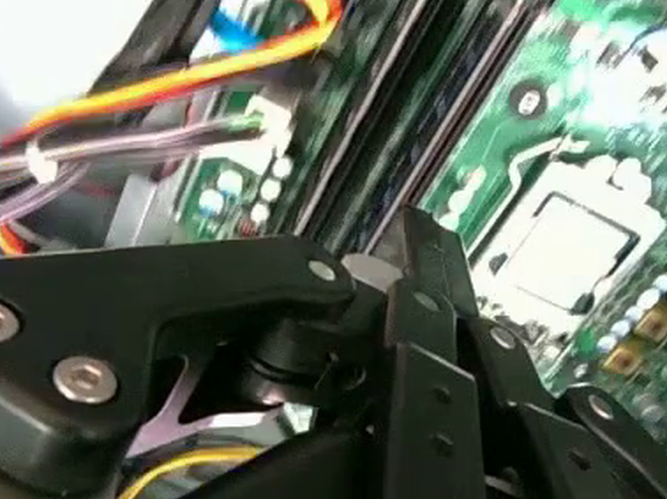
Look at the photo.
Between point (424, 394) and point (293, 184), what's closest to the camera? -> Point (424, 394).
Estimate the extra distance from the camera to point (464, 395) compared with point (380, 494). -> About 1.0 inches.
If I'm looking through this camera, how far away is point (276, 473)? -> Around 3.0 inches.
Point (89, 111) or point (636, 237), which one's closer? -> It looks like point (89, 111) is nearer.
